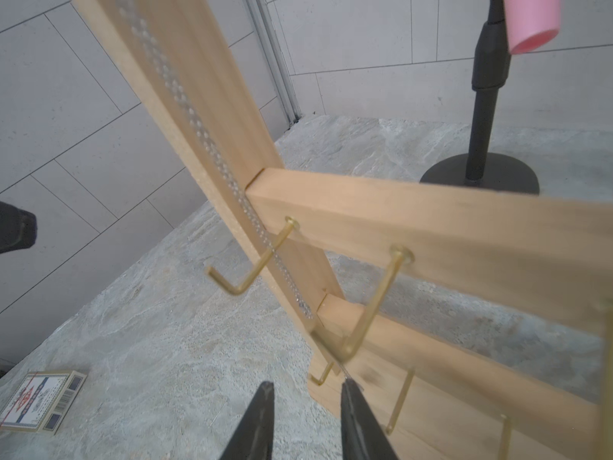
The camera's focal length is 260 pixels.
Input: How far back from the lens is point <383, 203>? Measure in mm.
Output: Roughly 80 mm.
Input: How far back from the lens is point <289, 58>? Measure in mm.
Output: Roughly 575 mm.
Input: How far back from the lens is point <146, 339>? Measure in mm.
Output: Roughly 329 mm.
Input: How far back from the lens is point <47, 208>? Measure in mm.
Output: Roughly 422 mm.
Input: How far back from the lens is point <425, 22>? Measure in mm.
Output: Roughly 372 mm.
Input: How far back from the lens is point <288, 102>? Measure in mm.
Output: Roughly 641 mm.
